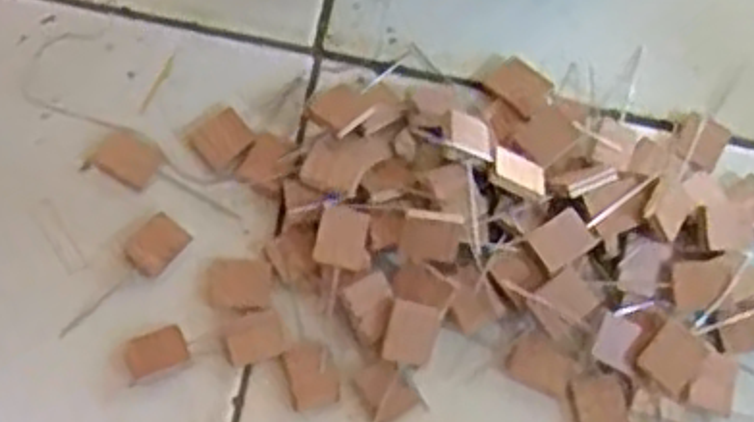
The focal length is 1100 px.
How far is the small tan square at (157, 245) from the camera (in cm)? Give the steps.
Edge pixels: (131, 268), (177, 222)
Actual size ≈ 2.7 cm
Size in pixels = √((177 − 131)² + (268 − 222)²) = 65 px
Distance from the camera = focal length × actual size ÷ size in pixels = 1100 × 2.7 ÷ 65 = 45.7 cm
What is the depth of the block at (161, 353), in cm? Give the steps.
Edge pixels: (124, 365), (188, 343)
Actual size ≈ 2.8 cm
Size in pixels = √((188 − 124)² + (365 − 343)²) = 68 px
Distance from the camera = focal length × actual size ÷ size in pixels = 1100 × 2.8 ÷ 68 = 45.3 cm
